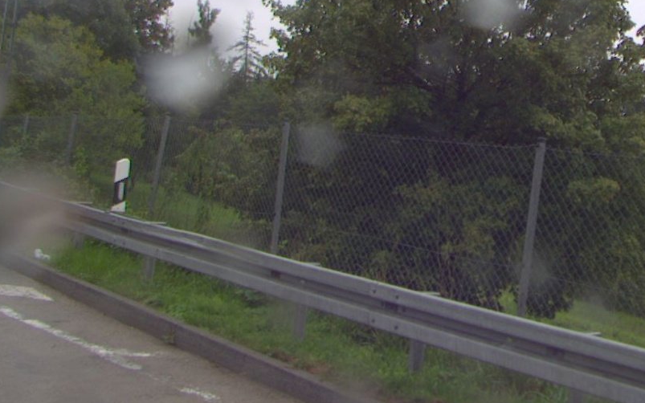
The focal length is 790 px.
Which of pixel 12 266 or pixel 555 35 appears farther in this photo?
pixel 555 35

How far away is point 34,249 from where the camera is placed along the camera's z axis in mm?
10279

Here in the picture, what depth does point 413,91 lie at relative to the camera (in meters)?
13.0

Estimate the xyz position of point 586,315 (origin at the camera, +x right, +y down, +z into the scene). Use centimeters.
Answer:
(1346, 563, 3887)

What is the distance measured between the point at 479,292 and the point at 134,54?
3433cm

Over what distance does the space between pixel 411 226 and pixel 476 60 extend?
3.09m

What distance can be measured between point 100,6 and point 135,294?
38.5 meters

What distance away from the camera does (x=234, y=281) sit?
675 centimetres

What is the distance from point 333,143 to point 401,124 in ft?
4.20

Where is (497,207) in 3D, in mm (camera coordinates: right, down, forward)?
(2832, 91, 12507)

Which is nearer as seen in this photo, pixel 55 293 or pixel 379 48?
pixel 55 293

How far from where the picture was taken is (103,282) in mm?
8546

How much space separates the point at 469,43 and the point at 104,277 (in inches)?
285

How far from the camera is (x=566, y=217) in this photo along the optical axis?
500 inches

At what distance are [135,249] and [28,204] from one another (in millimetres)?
3130

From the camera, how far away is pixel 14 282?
877 cm

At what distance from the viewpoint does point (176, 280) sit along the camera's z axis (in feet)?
28.8

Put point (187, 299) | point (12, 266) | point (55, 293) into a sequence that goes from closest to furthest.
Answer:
point (187, 299), point (55, 293), point (12, 266)

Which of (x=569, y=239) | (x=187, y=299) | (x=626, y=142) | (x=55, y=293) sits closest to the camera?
(x=187, y=299)

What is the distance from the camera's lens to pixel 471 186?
1290cm

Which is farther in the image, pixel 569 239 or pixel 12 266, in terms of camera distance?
pixel 569 239

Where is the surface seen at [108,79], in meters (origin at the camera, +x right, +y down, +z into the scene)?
(-10.23, -5.74, 40.73)

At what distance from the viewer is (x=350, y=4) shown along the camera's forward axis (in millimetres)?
14254
